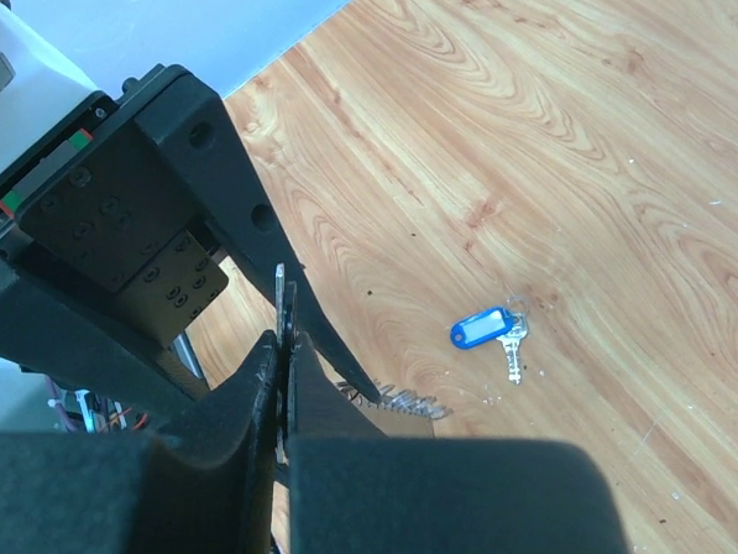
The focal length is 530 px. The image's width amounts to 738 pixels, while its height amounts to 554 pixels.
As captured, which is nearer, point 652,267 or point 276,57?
point 652,267

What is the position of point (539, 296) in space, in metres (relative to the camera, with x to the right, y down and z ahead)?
(0.127, 0.014, 0.419)

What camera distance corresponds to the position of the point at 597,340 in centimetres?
39.5

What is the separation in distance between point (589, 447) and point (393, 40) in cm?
42.9

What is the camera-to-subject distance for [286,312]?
0.428 ft

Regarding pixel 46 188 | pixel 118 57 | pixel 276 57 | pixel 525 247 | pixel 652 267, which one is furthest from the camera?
pixel 276 57

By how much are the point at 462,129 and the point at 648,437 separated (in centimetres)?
28.9

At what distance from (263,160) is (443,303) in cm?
25.3

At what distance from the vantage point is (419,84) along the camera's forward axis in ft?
1.747

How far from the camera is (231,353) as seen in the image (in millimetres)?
476

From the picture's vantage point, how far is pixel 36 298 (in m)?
0.122

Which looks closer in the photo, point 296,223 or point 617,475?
point 617,475

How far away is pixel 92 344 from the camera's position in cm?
13.7

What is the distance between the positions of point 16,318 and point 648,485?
14.52 inches

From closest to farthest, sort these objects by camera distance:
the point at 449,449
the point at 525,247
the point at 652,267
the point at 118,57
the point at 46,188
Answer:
the point at 449,449 → the point at 46,188 → the point at 652,267 → the point at 525,247 → the point at 118,57

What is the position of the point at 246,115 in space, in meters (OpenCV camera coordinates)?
(-0.139, -0.183, 0.591)

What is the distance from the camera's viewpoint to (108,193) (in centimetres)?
13.8

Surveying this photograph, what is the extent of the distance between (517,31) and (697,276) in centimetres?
28.0

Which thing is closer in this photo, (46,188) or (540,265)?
(46,188)

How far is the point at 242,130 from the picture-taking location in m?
0.583

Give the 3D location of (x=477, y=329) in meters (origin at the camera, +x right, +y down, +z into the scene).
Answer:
(0.082, 0.040, 0.418)

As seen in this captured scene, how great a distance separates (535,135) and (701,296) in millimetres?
180

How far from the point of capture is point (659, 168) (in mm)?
431
